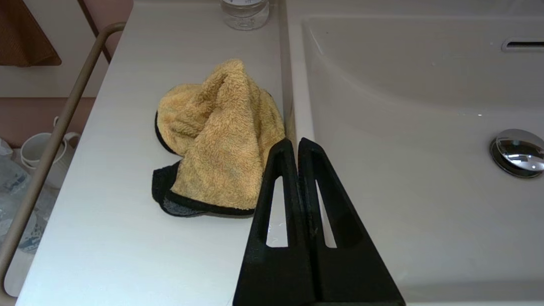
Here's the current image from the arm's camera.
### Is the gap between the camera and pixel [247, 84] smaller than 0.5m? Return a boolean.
True

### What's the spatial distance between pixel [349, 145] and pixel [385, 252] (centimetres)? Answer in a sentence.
The 3D distance between pixel [349, 145] and pixel [385, 252] comes to 13.3cm.

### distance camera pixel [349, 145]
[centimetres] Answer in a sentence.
The depth of pixel [349, 145] is 39.6cm.

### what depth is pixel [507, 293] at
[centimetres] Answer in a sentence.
From the viewpoint of this photo, pixel [507, 293] is 29.3cm away.

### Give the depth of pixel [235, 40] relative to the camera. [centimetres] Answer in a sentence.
Pixel [235, 40] has a depth from the camera of 47.1cm.

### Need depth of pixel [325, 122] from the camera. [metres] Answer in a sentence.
Pixel [325, 122] lies at roughly 0.391m from the camera.

